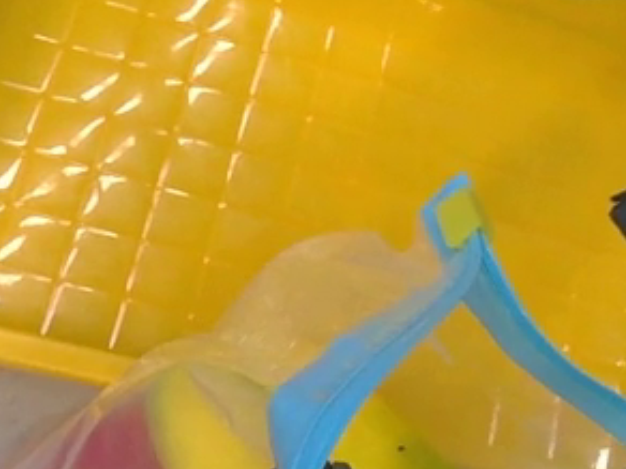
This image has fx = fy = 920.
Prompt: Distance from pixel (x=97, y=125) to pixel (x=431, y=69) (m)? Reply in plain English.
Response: Straight-line distance, pixel (x=431, y=69) to pixel (x=97, y=125): 0.156 meters.

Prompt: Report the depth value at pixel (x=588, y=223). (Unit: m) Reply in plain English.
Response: Pixel (x=588, y=223) has a depth from the camera of 0.429 meters.

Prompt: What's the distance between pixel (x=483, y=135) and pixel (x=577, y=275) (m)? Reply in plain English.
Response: The distance from pixel (x=483, y=135) to pixel (x=577, y=275) is 0.079 meters.

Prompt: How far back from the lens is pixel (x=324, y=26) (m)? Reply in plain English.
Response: Pixel (x=324, y=26) appears at a camera distance of 0.440 meters.

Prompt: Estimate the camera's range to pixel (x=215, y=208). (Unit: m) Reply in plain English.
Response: The depth of pixel (x=215, y=208) is 0.403 meters.

